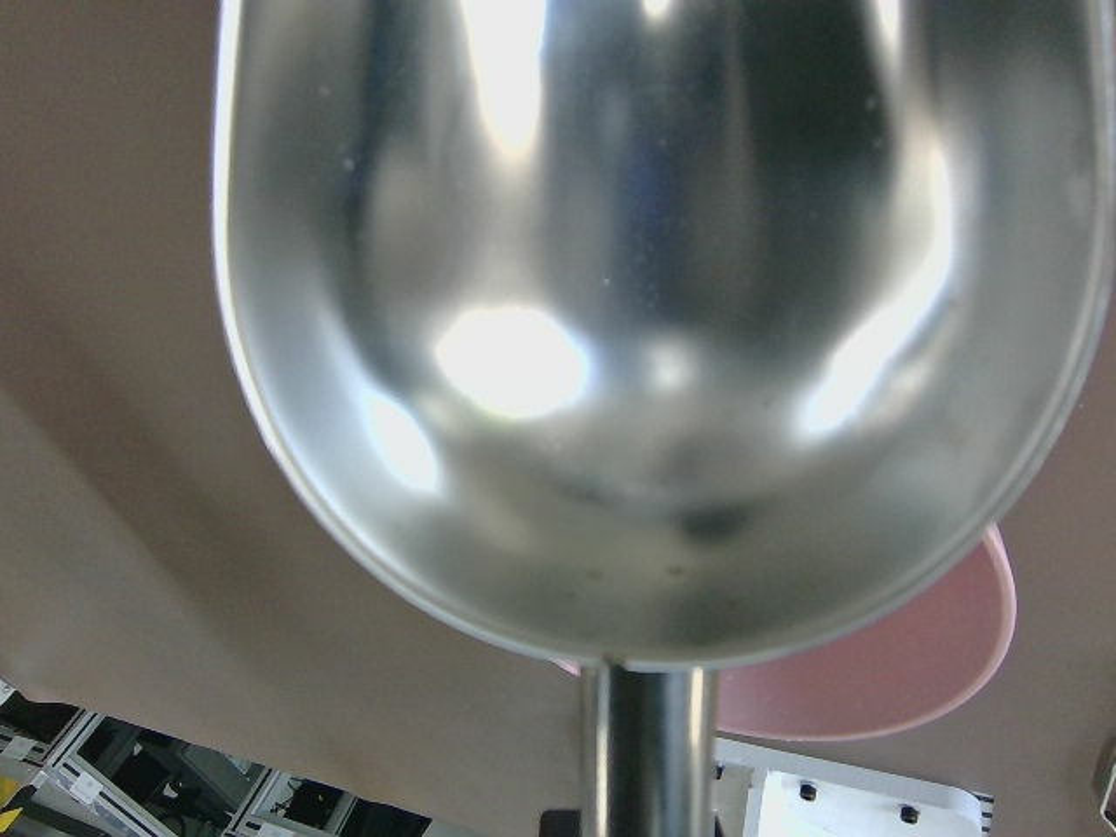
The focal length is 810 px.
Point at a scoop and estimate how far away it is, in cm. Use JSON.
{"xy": [660, 326], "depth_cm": 11.6}
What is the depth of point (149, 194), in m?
0.38
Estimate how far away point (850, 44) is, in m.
0.11
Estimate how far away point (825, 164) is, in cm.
11.4
